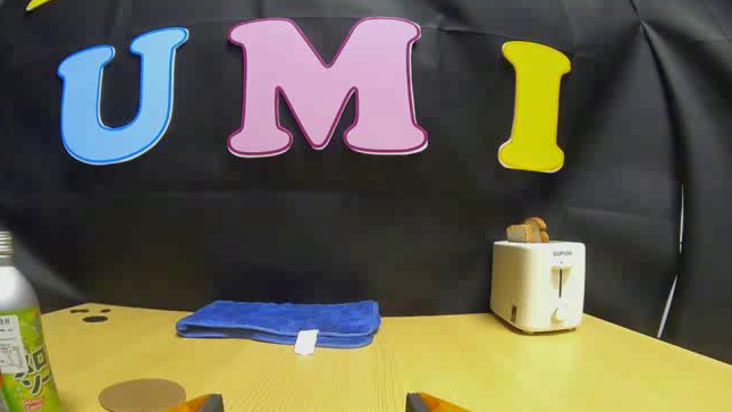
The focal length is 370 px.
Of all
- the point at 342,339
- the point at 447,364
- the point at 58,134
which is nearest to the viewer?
the point at 447,364

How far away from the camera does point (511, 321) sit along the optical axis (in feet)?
2.026

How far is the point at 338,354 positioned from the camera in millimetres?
509

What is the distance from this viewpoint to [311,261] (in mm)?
722

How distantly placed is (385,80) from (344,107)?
0.335 feet

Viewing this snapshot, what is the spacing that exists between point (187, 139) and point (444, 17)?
603mm

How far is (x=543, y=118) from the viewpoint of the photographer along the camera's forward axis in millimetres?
696

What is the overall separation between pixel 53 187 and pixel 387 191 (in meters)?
0.769

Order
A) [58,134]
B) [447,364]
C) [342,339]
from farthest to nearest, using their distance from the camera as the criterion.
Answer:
[58,134] → [342,339] → [447,364]

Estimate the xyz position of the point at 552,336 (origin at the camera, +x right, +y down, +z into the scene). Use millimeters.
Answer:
(335, 242, 541)

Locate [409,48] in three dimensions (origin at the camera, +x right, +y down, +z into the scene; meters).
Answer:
(0.096, -0.360, 0.671)

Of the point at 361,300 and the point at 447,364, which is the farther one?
the point at 361,300

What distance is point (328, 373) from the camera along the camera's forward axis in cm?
42.6

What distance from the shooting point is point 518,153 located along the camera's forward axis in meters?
0.713

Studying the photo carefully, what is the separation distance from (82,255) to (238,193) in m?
0.444

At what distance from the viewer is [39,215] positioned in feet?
2.058

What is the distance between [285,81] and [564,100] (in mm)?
587

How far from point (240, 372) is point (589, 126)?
0.859 metres

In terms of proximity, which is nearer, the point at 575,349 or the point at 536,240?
the point at 575,349

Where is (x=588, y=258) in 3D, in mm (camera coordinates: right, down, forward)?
(505, 114, 704)

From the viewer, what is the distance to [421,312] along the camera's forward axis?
76.0cm

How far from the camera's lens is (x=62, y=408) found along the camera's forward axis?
214 mm

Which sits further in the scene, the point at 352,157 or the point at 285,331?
the point at 352,157
